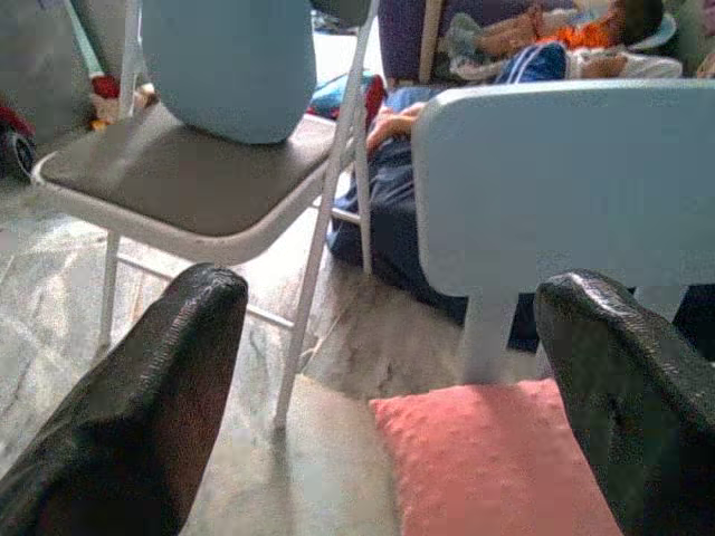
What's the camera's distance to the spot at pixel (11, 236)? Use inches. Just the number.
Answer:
44.4
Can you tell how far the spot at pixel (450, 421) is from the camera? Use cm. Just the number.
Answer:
44.0
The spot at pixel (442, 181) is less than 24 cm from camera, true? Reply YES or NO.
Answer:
NO
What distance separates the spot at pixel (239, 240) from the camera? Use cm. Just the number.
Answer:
55.7
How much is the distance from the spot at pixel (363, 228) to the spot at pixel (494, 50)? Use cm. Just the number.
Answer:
85.2
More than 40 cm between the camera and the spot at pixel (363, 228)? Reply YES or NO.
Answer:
YES
